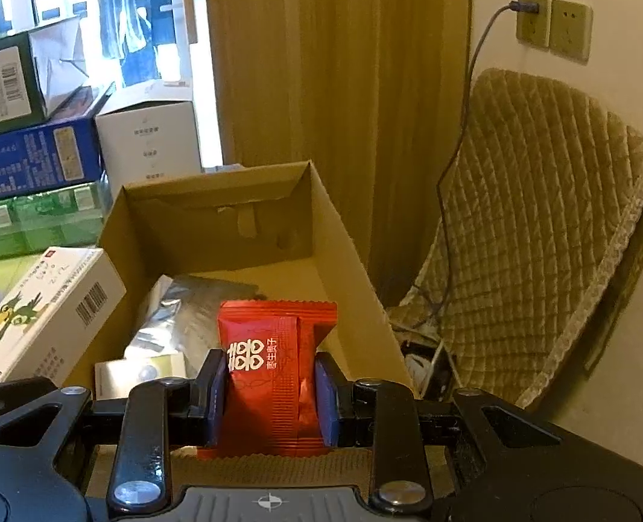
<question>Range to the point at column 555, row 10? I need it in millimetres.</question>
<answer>Roughly 558 mm from the viewpoint.</answer>
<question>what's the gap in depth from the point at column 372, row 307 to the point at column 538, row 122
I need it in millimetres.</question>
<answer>Around 313 mm deeper.</answer>
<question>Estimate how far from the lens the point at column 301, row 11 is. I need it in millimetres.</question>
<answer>About 677 mm.</answer>
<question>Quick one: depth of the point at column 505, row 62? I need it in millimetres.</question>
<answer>About 719 mm.</answer>
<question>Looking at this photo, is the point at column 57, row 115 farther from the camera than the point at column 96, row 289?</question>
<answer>yes</answer>
